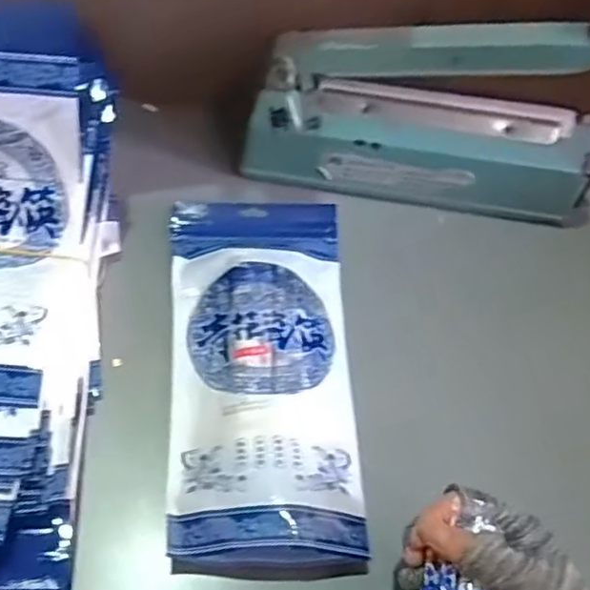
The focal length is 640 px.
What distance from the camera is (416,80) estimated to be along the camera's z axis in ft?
1.88

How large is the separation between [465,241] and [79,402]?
0.39m

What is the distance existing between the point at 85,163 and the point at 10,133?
2.31 inches

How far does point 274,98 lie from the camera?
22.79 inches

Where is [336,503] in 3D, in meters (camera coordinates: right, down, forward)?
(0.027, 0.142, 0.426)

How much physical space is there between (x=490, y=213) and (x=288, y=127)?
200 millimetres

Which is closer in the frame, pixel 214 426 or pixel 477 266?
pixel 214 426

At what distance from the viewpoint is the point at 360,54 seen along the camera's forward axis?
569 mm

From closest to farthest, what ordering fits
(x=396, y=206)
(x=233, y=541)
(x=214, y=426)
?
(x=233, y=541) → (x=214, y=426) → (x=396, y=206)

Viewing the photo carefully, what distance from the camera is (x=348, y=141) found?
600 mm

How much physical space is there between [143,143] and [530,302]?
1.352 ft

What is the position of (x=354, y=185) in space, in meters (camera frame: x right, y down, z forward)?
(0.051, -0.099, 0.632)

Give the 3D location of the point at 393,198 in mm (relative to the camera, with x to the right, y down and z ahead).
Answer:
(87, -87, 637)

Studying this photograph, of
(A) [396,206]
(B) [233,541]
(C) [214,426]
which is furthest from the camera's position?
(A) [396,206]

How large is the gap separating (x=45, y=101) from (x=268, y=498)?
329mm

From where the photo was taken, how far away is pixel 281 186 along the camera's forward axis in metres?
0.64

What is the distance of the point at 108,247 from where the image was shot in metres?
0.55

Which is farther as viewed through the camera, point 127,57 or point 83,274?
point 127,57

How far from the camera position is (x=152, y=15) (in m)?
0.65

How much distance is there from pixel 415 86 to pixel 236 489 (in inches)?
14.39

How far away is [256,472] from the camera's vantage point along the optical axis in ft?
1.38

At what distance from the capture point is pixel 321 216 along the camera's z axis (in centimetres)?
59.0
